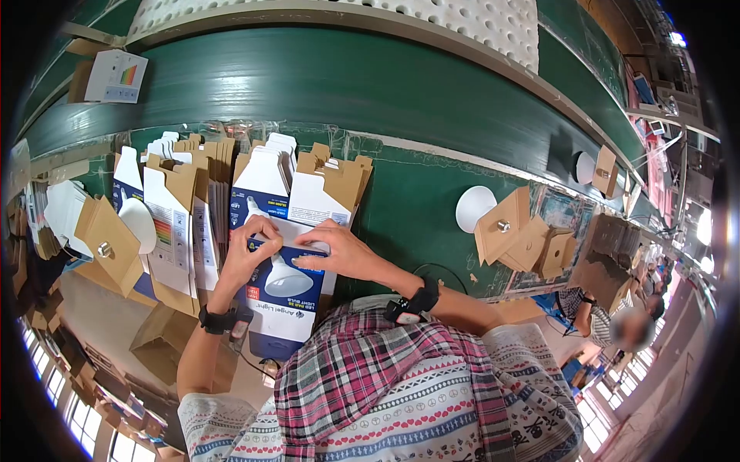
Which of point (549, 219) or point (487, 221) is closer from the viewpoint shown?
point (487, 221)

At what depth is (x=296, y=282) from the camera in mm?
349

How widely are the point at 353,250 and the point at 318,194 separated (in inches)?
5.71

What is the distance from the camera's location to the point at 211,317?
10.76 inches

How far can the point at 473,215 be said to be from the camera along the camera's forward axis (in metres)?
0.530

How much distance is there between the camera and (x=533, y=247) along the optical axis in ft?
1.912

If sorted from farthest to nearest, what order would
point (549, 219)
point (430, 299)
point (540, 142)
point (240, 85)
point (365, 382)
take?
point (549, 219), point (540, 142), point (240, 85), point (430, 299), point (365, 382)

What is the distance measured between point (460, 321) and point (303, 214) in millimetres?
335

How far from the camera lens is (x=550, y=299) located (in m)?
1.128

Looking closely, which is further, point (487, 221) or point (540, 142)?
point (540, 142)

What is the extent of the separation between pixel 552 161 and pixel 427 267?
1.663 ft

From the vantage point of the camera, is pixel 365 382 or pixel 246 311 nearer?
pixel 365 382

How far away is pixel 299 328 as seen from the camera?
0.377 m

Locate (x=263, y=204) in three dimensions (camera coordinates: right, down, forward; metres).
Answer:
(-0.194, -0.032, 0.418)

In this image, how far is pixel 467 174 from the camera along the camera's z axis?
0.503 m

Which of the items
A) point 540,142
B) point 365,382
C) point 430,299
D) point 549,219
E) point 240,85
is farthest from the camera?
point 549,219

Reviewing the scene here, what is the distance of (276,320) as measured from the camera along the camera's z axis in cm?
36.8

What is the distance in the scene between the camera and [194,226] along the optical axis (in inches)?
14.24

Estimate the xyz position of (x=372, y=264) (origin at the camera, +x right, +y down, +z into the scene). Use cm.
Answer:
(0.9, 6.1, 33.6)

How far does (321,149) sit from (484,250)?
39.0cm

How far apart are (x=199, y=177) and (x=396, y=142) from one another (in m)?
0.379

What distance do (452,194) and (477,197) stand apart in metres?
0.066

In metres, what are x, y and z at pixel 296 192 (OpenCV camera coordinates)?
(-0.128, -0.053, 0.420)
